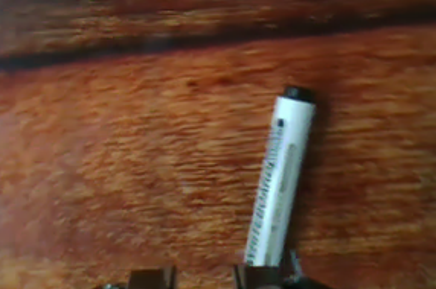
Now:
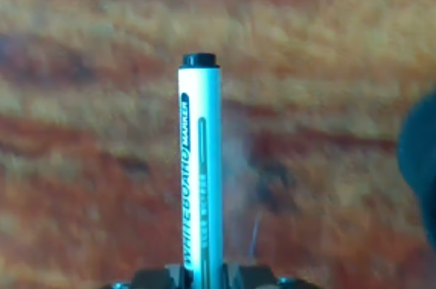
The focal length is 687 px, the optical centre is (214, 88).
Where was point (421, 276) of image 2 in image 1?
out of view
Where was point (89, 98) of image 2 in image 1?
out of view
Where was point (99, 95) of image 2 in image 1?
out of view
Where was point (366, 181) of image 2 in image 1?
out of view
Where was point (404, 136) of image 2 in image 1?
out of view
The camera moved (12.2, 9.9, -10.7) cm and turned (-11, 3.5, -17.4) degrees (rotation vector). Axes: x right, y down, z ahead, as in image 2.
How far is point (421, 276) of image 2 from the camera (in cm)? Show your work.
Same point in image 1: out of view, so can't triangulate
Depth by eye ≈ 42.5 cm
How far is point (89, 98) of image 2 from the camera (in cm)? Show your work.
Same point in image 1: out of view, so can't triangulate
Depth by eye ≈ 43.0 cm
